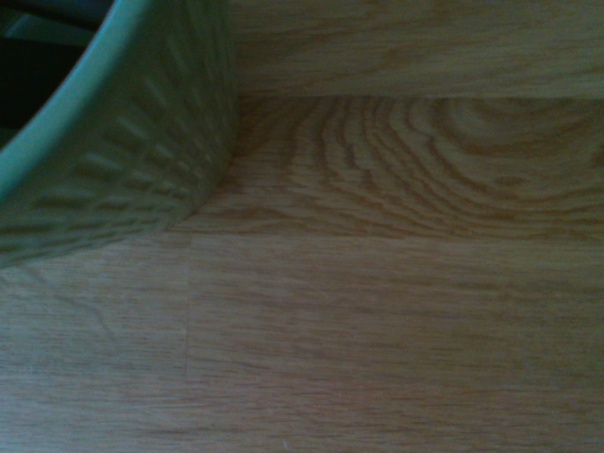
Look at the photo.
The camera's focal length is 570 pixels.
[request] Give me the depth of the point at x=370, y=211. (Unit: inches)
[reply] 7.8 in
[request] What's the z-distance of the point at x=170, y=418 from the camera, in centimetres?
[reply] 19.7 cm
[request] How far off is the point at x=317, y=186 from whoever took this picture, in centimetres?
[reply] 20.0 cm
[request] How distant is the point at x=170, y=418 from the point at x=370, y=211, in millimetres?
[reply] 99 mm
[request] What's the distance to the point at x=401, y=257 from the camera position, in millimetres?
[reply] 198 mm
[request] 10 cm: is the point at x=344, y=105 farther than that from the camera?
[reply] yes
